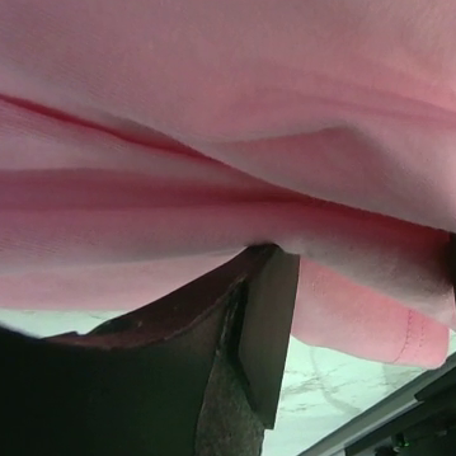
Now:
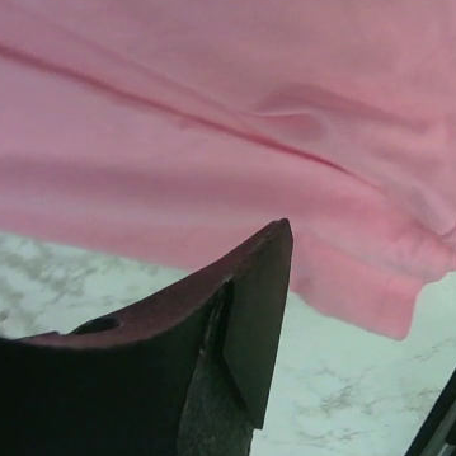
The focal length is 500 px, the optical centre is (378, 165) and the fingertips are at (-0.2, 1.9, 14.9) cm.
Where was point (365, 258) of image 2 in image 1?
[386, 285]
